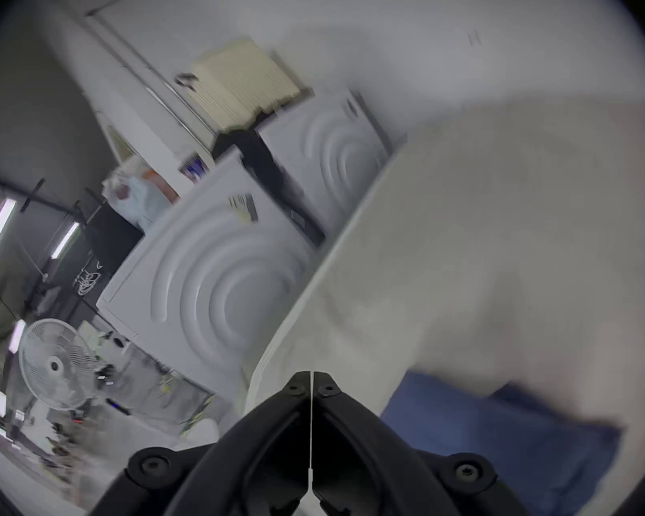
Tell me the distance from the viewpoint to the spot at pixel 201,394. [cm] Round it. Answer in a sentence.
The camera is separated from the spot at pixel 201,394 by 129 cm.
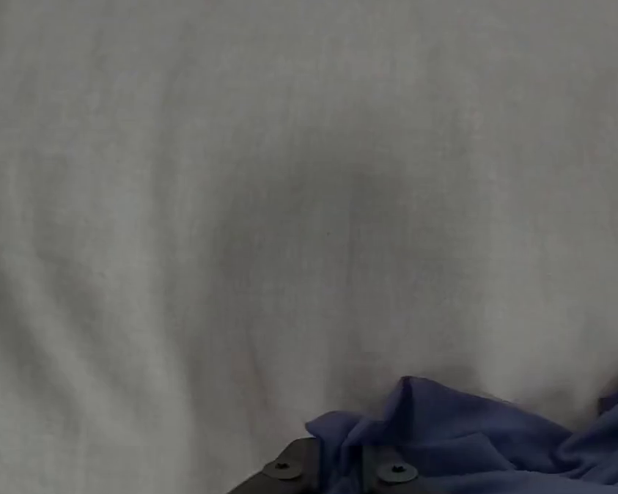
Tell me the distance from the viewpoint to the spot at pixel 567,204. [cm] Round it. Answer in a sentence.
The camera is separated from the spot at pixel 567,204 by 15 cm.
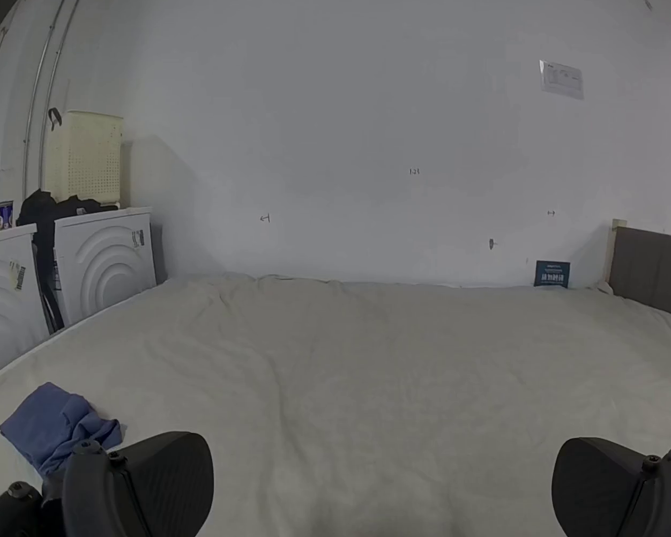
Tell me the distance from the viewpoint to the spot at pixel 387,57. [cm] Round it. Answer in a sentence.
The camera is separated from the spot at pixel 387,57 by 110 cm.
